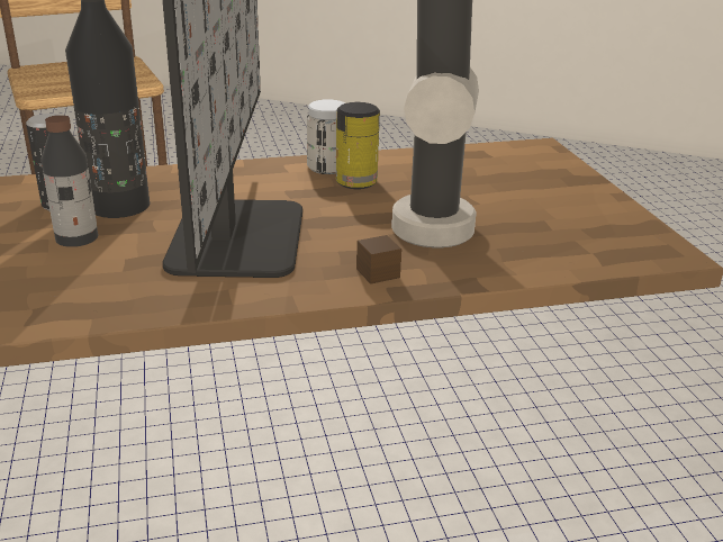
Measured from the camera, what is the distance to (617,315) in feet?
7.403

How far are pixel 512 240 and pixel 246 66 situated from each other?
1.456ft

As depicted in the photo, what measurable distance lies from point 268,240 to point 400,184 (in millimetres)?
291

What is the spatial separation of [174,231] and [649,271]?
0.638 meters

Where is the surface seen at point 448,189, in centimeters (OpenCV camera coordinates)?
(11.5, -10.9, 108.5)

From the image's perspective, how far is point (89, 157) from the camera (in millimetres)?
1121

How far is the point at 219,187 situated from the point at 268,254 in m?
0.152

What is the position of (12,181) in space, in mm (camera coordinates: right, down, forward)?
(-553, -142, 1268)

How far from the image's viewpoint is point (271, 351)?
206.0 centimetres

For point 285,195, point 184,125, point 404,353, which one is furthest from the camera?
point 404,353

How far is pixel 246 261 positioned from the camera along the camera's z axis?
103.4 centimetres

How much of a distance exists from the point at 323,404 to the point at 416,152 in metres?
0.941

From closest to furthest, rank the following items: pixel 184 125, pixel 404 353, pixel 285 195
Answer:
pixel 184 125 → pixel 285 195 → pixel 404 353

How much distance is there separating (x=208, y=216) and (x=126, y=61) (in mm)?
349

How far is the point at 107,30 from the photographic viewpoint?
1.054 metres

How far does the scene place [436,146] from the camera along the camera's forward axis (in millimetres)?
1054

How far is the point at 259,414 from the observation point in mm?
1840

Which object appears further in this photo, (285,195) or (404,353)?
(404,353)

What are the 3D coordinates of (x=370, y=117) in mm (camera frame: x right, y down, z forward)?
(13, -230, 1215)

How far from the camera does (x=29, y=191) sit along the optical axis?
123.5 cm

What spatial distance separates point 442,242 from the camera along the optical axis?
109.4cm
